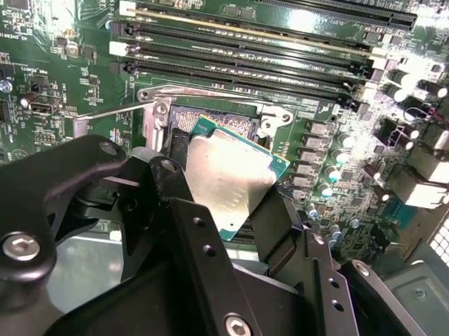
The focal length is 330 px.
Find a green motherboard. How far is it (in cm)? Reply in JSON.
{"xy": [316, 69], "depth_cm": 20.0}
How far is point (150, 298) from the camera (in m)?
0.071
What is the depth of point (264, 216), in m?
0.146
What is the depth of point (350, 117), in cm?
21.9
